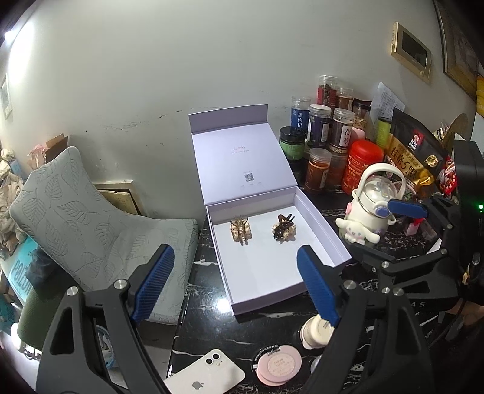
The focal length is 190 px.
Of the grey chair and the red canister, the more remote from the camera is the grey chair.
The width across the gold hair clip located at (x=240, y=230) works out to 42 mm.
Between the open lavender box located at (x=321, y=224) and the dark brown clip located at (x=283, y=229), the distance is 81 mm.
